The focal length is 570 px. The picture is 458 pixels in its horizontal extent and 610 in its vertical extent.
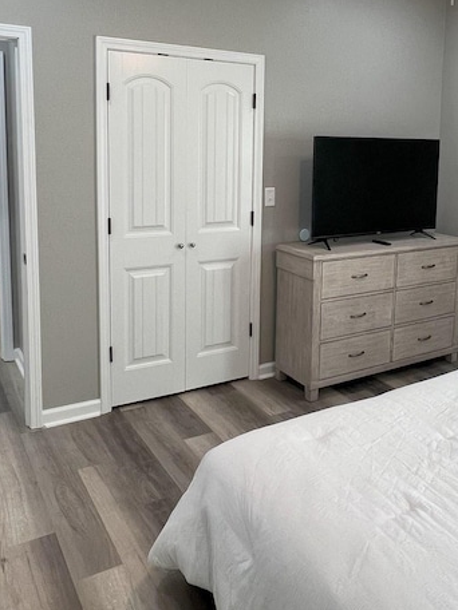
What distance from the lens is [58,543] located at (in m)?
2.38

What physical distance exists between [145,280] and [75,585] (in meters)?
1.57

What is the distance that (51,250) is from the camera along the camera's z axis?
304 cm

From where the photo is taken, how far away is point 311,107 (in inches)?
138

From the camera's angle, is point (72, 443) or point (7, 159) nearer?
point (72, 443)

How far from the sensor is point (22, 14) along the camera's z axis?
265 centimetres

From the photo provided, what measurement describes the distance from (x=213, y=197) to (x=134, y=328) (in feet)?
2.87

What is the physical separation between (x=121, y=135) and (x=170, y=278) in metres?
0.87

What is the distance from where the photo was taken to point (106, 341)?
10.8ft

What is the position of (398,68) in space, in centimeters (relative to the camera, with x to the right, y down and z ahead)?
(119, -167, 373)

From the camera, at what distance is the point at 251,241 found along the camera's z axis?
11.6 feet

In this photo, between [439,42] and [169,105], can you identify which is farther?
[439,42]

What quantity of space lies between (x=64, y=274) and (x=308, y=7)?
2.16 metres

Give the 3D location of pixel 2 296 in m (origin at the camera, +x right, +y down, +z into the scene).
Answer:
(-1.54, -0.09, 4.12)

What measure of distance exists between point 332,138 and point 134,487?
214 centimetres

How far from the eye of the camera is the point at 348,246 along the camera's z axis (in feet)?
11.5

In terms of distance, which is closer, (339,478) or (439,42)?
(339,478)

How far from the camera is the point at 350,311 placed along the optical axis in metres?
3.44

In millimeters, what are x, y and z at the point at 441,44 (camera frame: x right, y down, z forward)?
(1573, -1928, 3856)

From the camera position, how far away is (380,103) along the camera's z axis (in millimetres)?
3729

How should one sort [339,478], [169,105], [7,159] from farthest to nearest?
[7,159], [169,105], [339,478]

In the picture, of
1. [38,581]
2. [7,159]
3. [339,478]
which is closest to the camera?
[339,478]

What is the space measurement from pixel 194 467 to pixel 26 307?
46.4 inches
